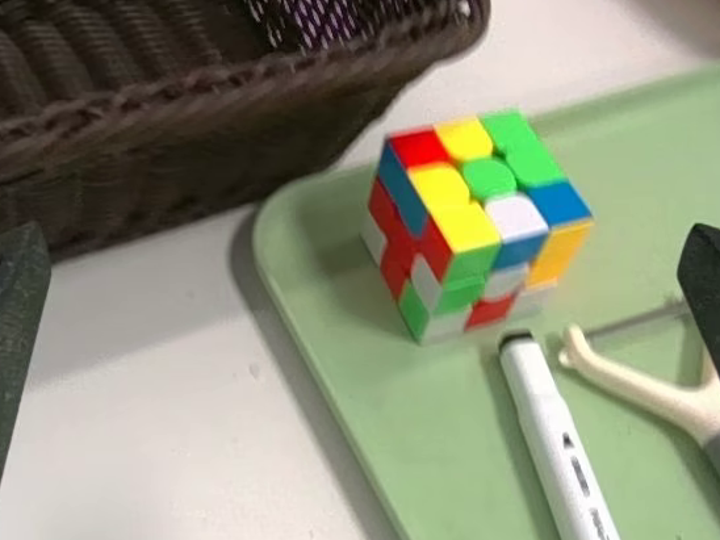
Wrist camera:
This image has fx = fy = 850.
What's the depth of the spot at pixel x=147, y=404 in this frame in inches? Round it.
11
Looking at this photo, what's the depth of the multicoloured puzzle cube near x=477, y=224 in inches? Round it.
11
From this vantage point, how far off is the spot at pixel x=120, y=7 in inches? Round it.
16
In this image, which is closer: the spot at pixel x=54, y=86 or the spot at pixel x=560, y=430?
spot at pixel x=560, y=430
